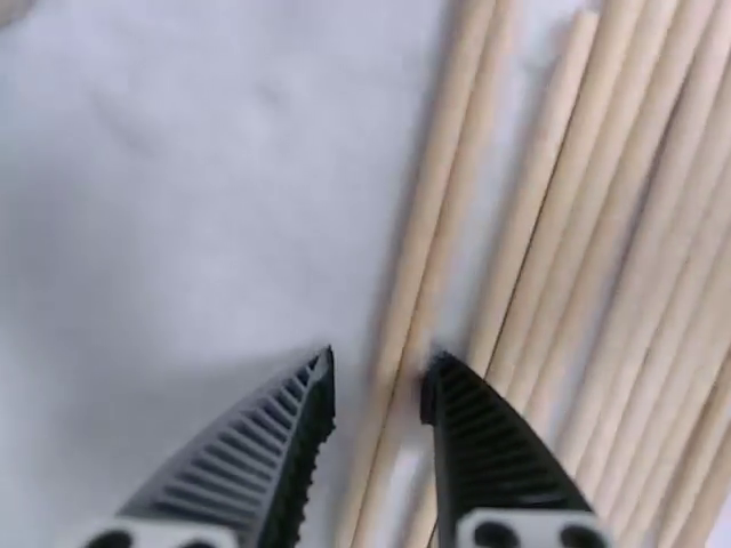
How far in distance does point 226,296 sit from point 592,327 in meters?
0.091

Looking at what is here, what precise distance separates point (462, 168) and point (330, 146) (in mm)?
29

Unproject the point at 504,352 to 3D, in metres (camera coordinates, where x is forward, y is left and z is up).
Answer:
(0.132, -0.035, -0.020)

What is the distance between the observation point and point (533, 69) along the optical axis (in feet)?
0.349

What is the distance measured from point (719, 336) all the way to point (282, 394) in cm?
10.7

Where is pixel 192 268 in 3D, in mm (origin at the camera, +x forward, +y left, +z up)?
(126, 42, 1)

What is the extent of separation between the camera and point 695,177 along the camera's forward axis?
4.42 inches

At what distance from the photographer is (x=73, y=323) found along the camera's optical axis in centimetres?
13.2

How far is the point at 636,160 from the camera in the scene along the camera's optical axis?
11.2cm

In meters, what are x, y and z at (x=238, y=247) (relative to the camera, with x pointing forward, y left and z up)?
(0.124, 0.030, 0.007)

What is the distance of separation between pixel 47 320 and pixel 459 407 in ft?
0.342

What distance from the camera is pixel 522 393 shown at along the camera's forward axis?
0.449ft

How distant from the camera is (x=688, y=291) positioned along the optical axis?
0.123m

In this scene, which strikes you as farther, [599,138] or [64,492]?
[64,492]

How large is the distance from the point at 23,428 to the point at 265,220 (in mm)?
91

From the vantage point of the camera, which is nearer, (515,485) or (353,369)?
(515,485)

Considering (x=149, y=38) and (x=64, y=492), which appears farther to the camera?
(x=64, y=492)

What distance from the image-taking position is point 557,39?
104mm

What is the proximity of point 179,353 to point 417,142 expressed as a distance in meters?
0.081

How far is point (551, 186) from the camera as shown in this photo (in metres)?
0.115

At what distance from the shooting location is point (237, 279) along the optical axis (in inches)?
4.99
